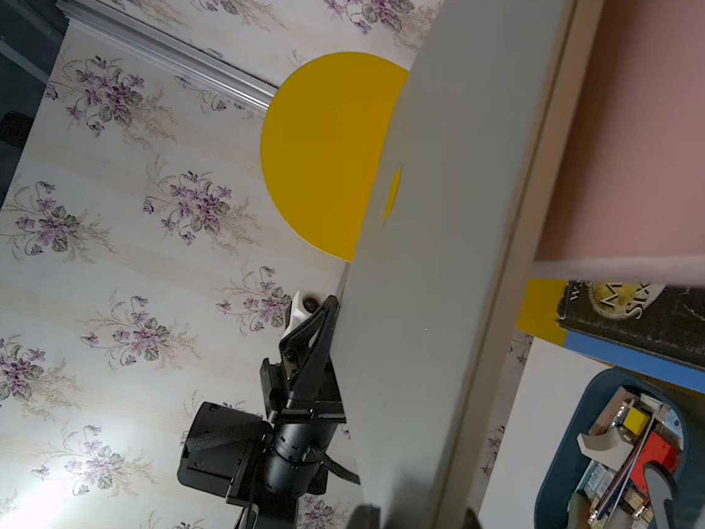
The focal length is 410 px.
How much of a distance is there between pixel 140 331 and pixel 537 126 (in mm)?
814

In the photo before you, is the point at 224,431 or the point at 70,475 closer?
the point at 224,431

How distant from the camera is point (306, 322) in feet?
1.24

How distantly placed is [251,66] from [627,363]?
68.6 cm

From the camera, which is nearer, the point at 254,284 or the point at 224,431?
the point at 224,431

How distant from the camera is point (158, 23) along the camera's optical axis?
28.03 inches

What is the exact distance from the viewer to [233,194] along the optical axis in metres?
0.79

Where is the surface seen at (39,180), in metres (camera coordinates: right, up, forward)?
(-0.497, 0.123, 0.750)

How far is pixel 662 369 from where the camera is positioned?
1.086 ft

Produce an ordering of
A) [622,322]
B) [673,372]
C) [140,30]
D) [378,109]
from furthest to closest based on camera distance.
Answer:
1. [140,30]
2. [378,109]
3. [622,322]
4. [673,372]

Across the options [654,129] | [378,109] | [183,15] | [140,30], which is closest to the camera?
[654,129]

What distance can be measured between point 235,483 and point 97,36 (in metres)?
0.71

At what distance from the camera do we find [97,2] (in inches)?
28.48

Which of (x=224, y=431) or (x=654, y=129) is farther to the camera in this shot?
(x=224, y=431)

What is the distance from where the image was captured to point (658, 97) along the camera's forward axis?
2.55 inches

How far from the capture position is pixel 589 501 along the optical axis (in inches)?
19.27

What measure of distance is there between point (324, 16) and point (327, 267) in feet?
1.30

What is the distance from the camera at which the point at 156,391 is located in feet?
2.53

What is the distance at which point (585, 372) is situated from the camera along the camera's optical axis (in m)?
0.61

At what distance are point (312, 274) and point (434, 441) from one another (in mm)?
736

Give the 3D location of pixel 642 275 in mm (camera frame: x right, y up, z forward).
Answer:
(48, -2, 63)

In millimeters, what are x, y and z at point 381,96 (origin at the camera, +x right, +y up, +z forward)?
(34, 166, 452)

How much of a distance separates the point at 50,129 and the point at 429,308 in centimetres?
84.7
